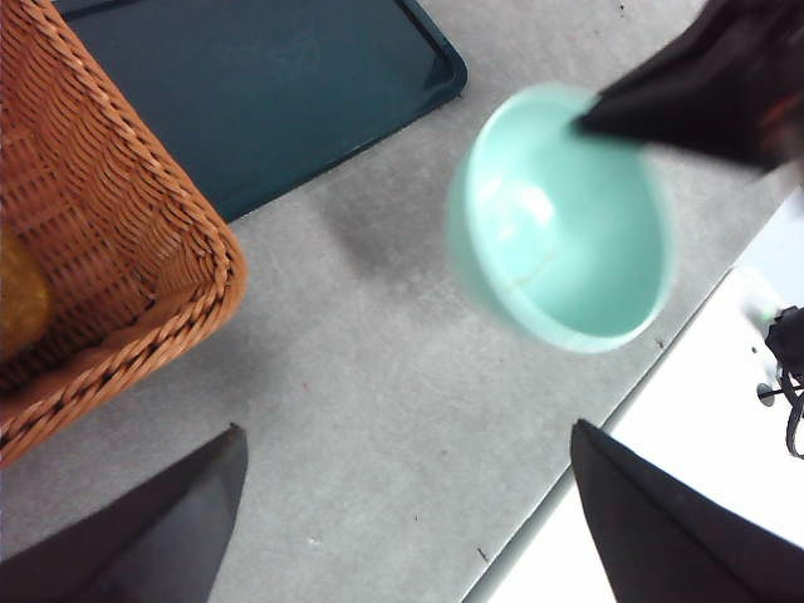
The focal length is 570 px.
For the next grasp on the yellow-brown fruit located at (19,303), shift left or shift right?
Left.
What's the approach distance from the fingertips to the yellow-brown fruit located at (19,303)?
Approximately 0.119 m.
